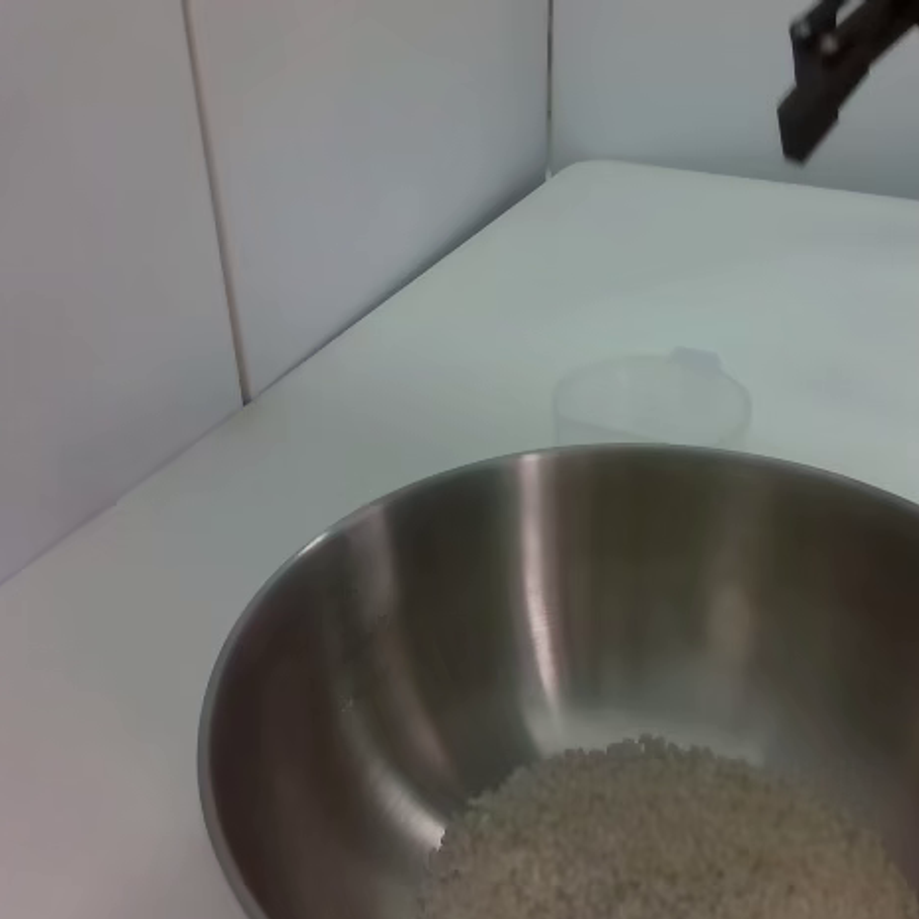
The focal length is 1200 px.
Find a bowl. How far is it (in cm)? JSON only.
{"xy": [516, 611], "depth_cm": 38.3}
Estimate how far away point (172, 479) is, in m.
0.534
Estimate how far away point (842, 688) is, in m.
0.360
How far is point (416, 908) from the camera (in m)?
0.338
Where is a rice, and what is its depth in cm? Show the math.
Location: (647, 840)
Edges: (443, 843), (880, 843)
Apparent size = 880 - 443 = 437 px
Real size ≈ 12.5 cm
Depth = focal length × real size / apparent size = 1200 × 12.5 / 437 = 34.3 cm
